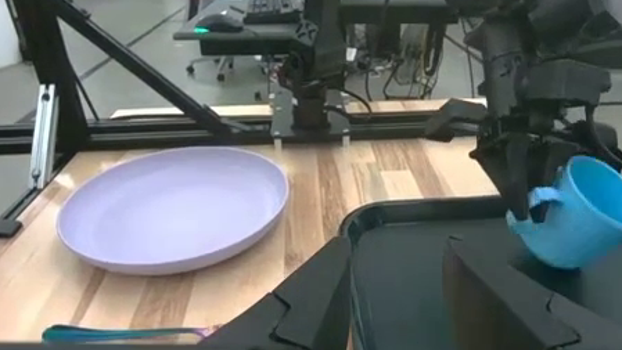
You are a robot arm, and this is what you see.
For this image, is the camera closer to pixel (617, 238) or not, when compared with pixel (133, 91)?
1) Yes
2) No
1) Yes
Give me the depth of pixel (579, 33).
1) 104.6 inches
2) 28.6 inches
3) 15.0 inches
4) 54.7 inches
3) 15.0 inches
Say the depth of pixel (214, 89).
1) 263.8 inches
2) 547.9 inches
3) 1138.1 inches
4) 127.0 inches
4) 127.0 inches
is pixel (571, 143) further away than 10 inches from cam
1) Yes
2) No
1) Yes
